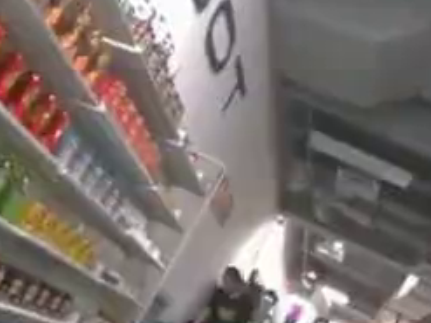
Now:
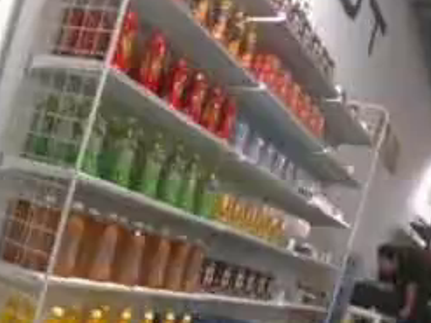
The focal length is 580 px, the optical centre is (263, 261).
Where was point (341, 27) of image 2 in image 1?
[201, 78]
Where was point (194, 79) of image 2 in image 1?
[28, 78]
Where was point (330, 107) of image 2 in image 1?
[170, 148]
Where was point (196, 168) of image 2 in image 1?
[8, 167]
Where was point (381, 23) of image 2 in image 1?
[241, 87]
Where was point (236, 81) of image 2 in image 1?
[75, 94]
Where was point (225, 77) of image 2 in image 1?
[64, 87]
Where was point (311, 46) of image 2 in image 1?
[163, 85]
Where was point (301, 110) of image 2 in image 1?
[138, 143]
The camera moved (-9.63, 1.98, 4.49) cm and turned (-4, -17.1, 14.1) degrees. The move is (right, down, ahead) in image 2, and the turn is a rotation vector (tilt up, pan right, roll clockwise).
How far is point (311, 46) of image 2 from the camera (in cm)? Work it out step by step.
Same point in image 1: (163, 85)
Lens distortion: small
Without the rotation = (163, 85) rotated by (4, 17.1, -14.1) degrees = (290, 52)
Shift in x = 290 − 311 = -21 px
Pixels from centre = 290 − 263 = 27 px
Depth = (focal length × move right − pixels from centre × move ahead) ÷ shift = (580 × (-9.63) − 27 × 4.49) ÷ (-21) = (-5585.4 − 121.23) ÷ (-21) = -5706.63 ÷ (-21) = 271.7 cm
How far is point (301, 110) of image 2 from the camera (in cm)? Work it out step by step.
Same point in image 1: (138, 143)
Lens distortion: small
Without the rotation = (138, 143) rotated by (4, 17.1, -14.1) degrees = (281, 117)
Shift in x = 281 − 301 = -20 px
Pixels from centre = 281 − 263 = 18 px
Depth = (focal length × move right − pixels from centre × move ahead) ÷ shift = (580 × (-9.63) − 18 × 4.49) ÷ (-20) = (-5585.4 − 80.82) ÷ (-20) = -5666.22 ÷ (-20) = 283.3 cm
